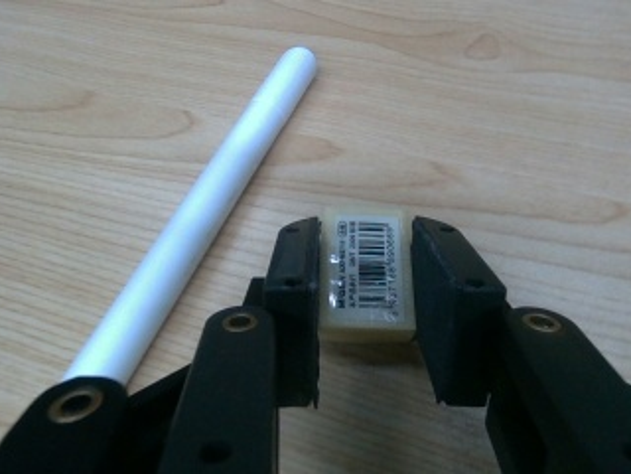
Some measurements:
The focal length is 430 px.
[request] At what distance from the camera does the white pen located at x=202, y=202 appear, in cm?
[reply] 11.7
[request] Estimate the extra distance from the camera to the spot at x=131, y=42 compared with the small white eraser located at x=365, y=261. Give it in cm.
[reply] 7.6
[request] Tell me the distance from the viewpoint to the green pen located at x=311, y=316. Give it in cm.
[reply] not in view
